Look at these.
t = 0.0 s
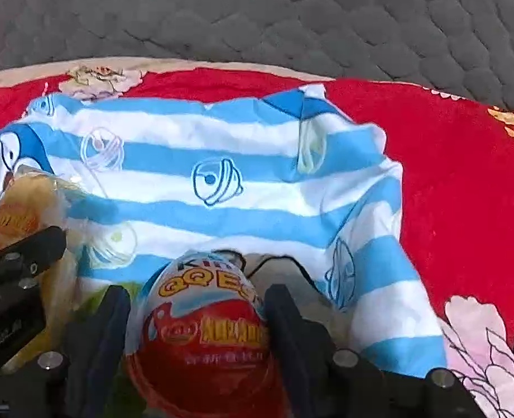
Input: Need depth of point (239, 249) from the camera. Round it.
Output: 8 inches from the camera.
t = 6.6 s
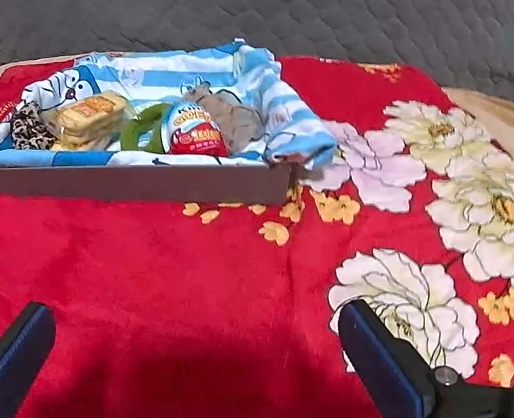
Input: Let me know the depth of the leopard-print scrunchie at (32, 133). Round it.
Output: 11 inches, roughly.
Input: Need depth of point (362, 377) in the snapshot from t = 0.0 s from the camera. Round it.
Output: Roughly 3 inches.
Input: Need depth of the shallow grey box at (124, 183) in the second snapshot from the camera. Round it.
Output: Looks like 10 inches.
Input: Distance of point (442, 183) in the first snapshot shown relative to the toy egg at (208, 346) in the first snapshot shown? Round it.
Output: It comes to 9 inches.
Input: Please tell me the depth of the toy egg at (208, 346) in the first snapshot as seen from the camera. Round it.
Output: Looks like 4 inches.
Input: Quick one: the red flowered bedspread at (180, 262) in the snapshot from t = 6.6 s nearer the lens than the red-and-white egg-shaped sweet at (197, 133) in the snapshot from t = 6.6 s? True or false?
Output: true
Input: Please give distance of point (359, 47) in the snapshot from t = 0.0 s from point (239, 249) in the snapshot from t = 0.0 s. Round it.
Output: That's roughly 13 inches.
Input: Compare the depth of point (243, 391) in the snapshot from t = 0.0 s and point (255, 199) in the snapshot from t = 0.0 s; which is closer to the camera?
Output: point (243, 391) in the snapshot from t = 0.0 s
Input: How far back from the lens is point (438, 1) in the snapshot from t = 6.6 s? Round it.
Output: 22 inches.
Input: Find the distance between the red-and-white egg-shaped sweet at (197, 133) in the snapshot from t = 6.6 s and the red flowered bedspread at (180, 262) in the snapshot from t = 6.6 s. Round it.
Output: My estimate is 4 inches.
